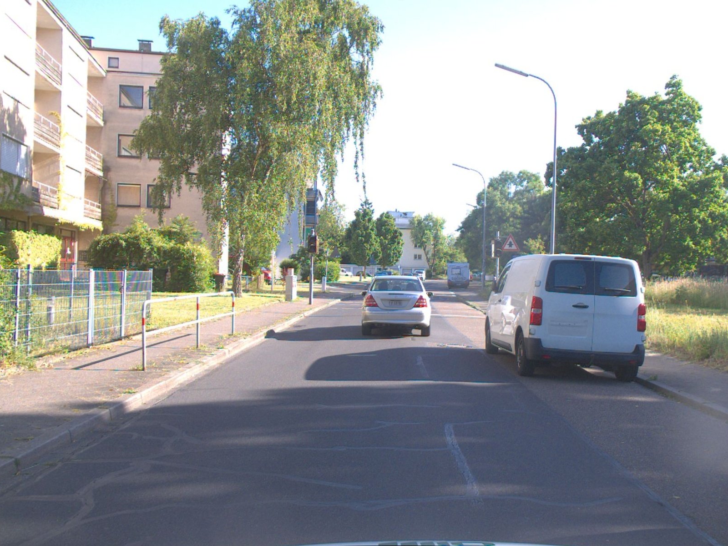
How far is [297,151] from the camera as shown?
91.1ft

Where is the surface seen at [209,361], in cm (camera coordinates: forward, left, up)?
(1219, 253, -137)

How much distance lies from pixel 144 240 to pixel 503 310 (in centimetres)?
2656

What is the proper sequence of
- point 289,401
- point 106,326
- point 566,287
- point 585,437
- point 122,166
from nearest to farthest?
point 585,437 < point 289,401 < point 566,287 < point 106,326 < point 122,166

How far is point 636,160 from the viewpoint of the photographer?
4358 centimetres

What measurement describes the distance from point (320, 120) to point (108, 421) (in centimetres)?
2461

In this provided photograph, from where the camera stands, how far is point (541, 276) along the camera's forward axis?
11074mm

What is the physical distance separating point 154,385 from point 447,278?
220 ft

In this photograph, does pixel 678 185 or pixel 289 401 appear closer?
pixel 289 401

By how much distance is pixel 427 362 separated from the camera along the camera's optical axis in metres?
12.6

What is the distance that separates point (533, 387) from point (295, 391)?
3370mm

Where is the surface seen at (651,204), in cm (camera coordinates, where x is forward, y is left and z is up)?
(4437, -1769, 405)

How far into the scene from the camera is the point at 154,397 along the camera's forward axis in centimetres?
933

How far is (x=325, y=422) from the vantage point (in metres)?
7.65

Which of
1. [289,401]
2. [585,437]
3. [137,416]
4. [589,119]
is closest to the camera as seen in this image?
[585,437]

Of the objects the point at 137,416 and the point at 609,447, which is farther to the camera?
the point at 137,416

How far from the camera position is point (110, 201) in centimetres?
4383

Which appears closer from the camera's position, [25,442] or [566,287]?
[25,442]

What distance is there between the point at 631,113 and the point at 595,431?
41849 millimetres

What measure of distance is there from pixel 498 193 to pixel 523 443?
68.5 m

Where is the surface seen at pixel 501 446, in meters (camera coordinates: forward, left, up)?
(6.52, -1.22, -1.47)

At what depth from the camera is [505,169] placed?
253 feet

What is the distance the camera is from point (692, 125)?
46.3m
